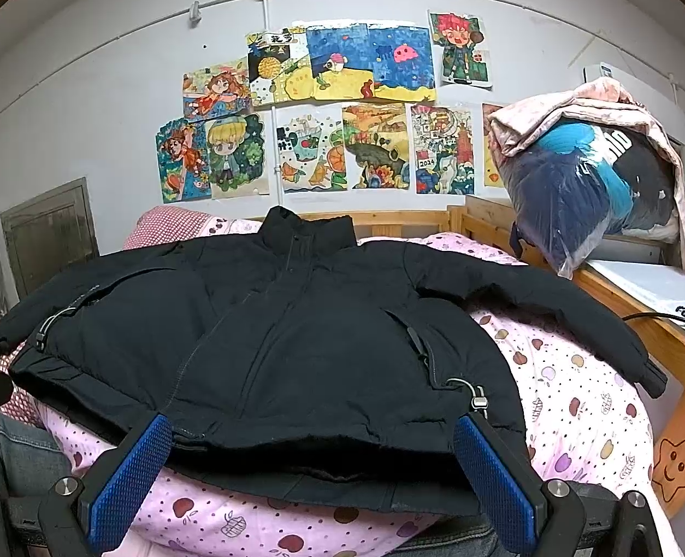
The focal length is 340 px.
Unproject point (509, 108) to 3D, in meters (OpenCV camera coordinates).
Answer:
(0.419, -0.428, 0.685)

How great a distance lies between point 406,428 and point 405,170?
1.256m

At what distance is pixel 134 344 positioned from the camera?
248 mm

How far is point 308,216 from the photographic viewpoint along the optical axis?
133.1 cm

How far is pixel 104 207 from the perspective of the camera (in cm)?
135.8

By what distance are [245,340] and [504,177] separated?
725 mm

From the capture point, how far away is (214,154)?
4.234 ft

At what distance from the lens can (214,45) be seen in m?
1.129

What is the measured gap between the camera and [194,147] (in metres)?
1.278

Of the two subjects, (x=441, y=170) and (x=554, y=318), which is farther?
(x=441, y=170)

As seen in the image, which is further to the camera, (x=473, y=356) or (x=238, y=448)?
(x=473, y=356)

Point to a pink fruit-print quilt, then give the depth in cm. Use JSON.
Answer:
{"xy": [575, 387], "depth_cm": 27.5}

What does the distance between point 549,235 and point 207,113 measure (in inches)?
51.98

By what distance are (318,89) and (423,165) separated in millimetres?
521

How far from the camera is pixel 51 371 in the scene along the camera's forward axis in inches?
8.12

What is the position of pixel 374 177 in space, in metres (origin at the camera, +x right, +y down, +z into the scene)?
(0.133, -0.409, 1.321)

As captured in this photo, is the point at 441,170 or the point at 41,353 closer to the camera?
the point at 41,353

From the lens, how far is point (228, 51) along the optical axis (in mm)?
1144
